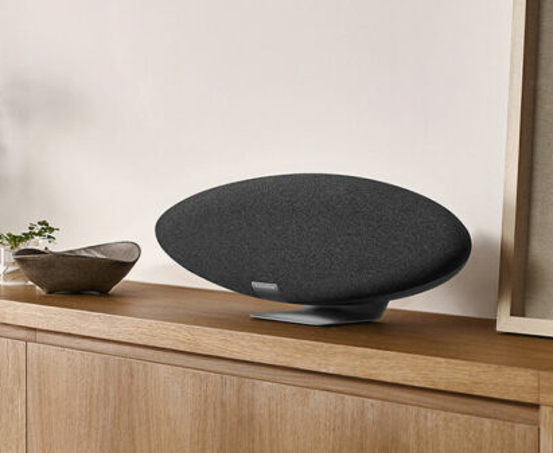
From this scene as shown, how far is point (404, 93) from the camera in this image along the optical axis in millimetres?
1647

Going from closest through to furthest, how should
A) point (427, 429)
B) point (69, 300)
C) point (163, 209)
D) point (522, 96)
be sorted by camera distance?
point (427, 429) → point (522, 96) → point (69, 300) → point (163, 209)

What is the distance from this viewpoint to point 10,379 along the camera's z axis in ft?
5.38

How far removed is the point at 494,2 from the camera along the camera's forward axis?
5.08ft

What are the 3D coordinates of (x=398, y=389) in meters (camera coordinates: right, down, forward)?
(0.13, 0.17, 1.19)

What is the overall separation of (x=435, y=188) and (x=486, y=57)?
193 mm

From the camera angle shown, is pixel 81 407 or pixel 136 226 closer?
pixel 81 407

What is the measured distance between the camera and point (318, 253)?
1.40 m

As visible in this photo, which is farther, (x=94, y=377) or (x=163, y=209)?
(x=163, y=209)

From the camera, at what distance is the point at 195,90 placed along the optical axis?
1.93 meters

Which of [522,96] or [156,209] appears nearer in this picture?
[522,96]

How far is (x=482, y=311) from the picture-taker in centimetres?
156

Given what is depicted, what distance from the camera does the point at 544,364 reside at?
3.65ft

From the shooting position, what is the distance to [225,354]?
1.35 metres

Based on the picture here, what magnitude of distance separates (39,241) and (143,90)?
1.18ft

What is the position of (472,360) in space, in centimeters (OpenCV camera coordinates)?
(19, 13, 113)

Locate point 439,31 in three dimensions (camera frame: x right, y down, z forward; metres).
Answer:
(0.22, -0.27, 1.61)

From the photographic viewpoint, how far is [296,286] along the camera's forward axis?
1.41 meters

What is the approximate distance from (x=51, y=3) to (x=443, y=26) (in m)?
0.88

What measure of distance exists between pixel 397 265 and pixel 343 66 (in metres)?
0.47

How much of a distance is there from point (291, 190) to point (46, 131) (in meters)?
0.87

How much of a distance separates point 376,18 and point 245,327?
1.77 feet

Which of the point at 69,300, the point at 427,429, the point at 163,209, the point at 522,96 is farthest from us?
the point at 163,209
